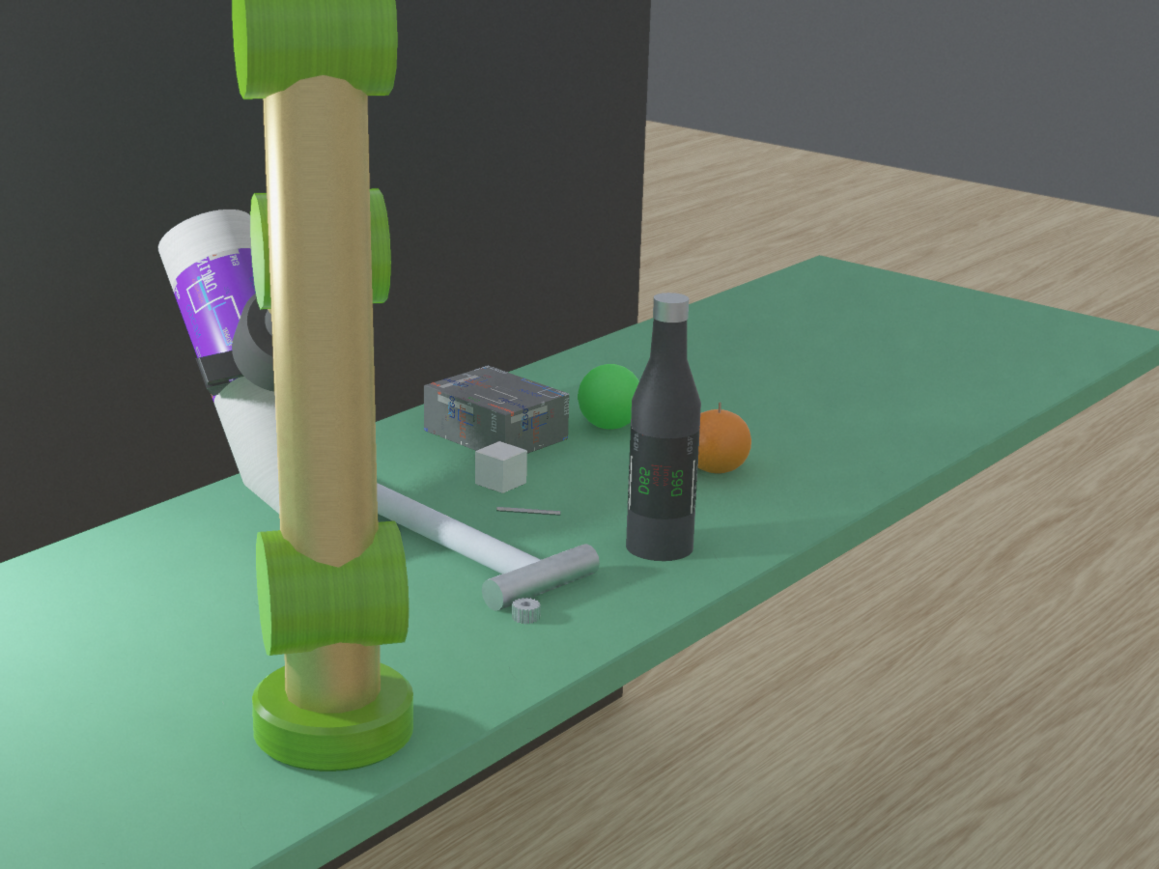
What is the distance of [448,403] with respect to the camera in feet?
6.483

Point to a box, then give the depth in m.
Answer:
(495, 410), 1.931 m

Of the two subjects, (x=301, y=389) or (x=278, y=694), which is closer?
(x=301, y=389)

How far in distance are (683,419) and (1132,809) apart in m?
1.477

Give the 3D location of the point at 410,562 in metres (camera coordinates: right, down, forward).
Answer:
(-0.146, 0.111, 1.717)

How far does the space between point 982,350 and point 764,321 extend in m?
0.263

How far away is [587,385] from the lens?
6.577 feet

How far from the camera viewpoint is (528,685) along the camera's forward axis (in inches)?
59.67

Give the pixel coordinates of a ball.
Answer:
(607, 396)

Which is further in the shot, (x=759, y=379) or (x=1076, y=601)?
(x=1076, y=601)

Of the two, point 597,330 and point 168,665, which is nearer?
point 168,665

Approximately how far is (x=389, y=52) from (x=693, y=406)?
52.8 centimetres

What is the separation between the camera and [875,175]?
255.46 inches

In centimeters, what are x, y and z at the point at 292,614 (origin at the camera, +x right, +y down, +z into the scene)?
(-19.5, 12.2, 134.8)

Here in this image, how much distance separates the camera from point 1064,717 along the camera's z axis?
3.111 m

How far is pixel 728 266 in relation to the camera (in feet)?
17.850

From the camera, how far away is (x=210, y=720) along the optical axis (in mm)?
1451

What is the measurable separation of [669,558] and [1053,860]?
1246 millimetres

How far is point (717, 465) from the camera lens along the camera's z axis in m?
1.904
